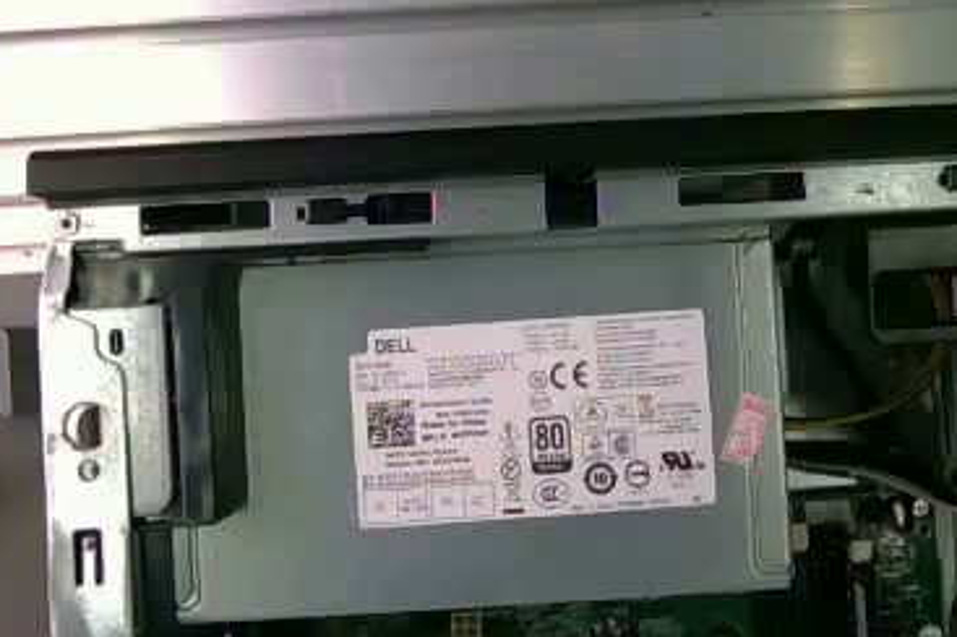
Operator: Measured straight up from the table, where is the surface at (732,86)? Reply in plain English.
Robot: Its height is 0 cm.
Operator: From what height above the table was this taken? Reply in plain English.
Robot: The camera is at 38 cm.
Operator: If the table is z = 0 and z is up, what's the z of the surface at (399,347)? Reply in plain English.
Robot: It's 16 cm up.
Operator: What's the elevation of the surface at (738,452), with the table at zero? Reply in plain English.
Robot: Its height is 15 cm.
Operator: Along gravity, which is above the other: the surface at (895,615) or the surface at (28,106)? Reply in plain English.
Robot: It's the surface at (895,615).
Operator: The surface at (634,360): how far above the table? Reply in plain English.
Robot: Its height is 15 cm.
